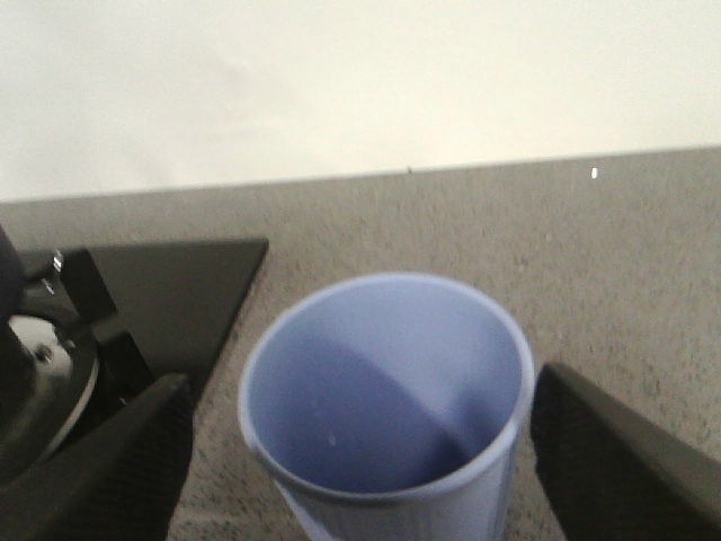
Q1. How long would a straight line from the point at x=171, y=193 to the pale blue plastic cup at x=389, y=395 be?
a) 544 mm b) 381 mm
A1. b

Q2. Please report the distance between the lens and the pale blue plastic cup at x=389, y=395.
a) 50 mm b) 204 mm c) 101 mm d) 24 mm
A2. b

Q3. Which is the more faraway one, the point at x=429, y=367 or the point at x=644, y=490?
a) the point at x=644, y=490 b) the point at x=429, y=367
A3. b

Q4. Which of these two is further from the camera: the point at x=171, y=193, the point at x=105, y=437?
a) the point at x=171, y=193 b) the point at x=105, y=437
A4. a

